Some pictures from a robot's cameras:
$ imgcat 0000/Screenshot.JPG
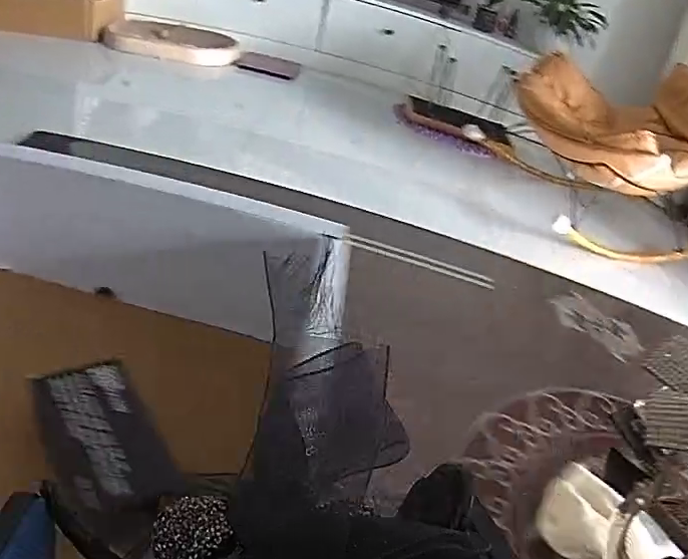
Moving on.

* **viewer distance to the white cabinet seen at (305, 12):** 8.6 feet
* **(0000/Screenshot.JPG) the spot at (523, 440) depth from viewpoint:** 1.5 feet
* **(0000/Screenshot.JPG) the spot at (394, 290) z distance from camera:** 1.8 feet
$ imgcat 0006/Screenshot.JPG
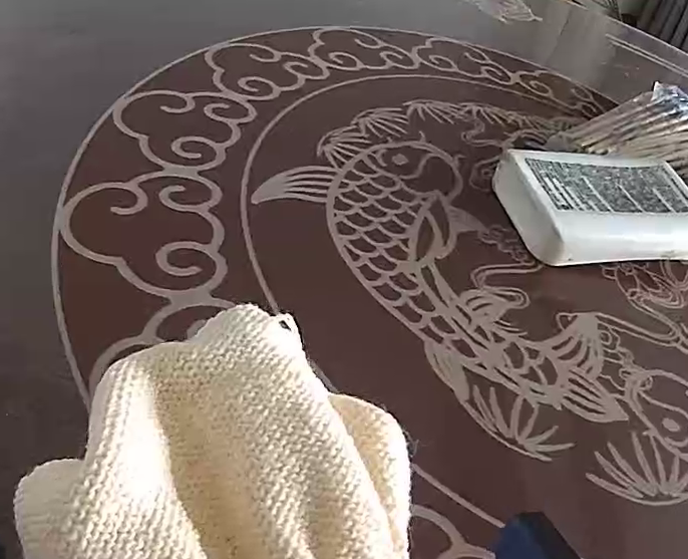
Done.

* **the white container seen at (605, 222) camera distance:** 0.6 feet
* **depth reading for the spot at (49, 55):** 0.7 feet
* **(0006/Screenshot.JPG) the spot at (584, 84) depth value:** 1.1 feet
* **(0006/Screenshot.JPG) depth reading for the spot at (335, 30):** 1.0 feet
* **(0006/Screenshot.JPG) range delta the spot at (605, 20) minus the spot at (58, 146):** 1.0 feet
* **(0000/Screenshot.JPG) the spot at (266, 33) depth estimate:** 8.8 feet
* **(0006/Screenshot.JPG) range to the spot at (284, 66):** 0.8 feet
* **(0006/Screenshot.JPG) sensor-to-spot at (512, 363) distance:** 0.6 feet
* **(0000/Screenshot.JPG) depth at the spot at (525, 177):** 7.7 feet
